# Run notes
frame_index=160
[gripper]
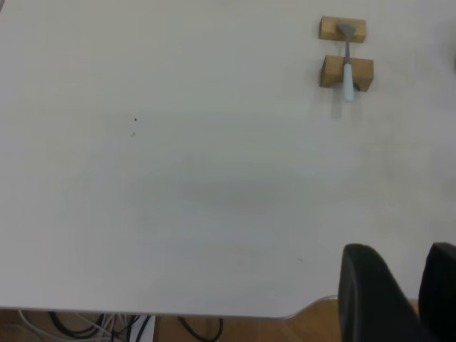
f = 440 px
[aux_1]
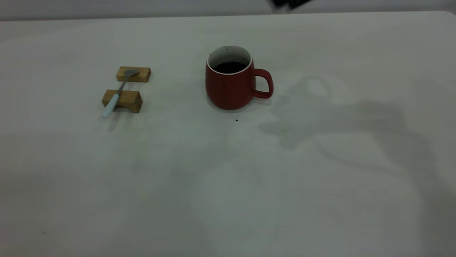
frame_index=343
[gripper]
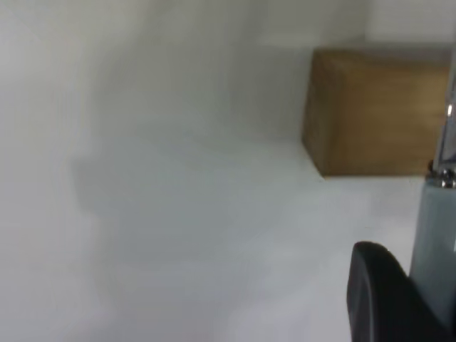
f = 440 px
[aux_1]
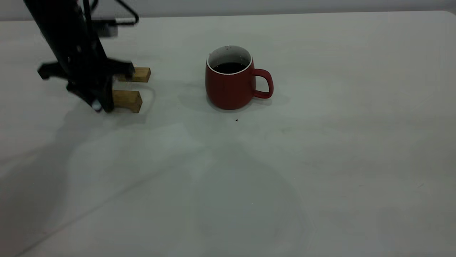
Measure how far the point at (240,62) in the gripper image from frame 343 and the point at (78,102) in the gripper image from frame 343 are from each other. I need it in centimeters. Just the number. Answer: 11.2
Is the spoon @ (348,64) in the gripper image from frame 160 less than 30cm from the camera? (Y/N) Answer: N
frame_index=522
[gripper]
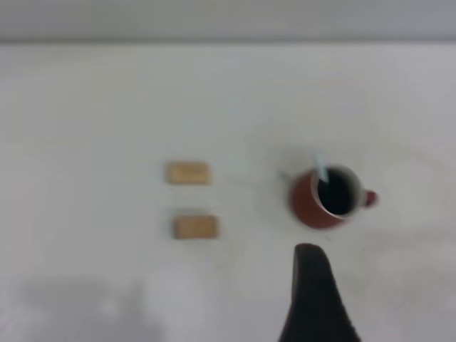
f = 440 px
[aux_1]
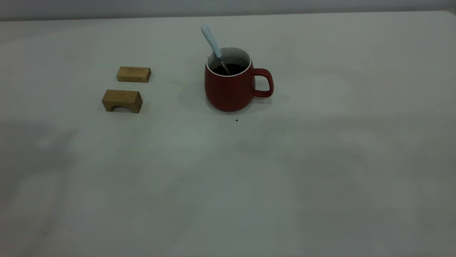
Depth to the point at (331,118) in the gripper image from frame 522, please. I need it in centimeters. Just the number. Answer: 74.8
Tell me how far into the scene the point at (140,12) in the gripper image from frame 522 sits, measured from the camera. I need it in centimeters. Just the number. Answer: 67.9
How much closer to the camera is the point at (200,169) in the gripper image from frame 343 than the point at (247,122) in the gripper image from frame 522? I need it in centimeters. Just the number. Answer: 38.4
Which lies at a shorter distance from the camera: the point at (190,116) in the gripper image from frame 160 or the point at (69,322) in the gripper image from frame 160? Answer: point at (190,116) in the gripper image from frame 160
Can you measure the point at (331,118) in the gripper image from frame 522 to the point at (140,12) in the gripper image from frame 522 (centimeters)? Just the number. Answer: 35.4
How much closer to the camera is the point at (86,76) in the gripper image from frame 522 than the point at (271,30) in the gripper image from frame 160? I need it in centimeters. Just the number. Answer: 13.3
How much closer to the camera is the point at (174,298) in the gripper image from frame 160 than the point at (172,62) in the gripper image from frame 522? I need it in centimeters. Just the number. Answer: 11.9
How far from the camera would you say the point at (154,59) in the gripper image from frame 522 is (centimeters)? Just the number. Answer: 71.3
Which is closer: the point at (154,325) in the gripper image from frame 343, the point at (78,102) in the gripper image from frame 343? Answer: point at (78,102) in the gripper image from frame 343
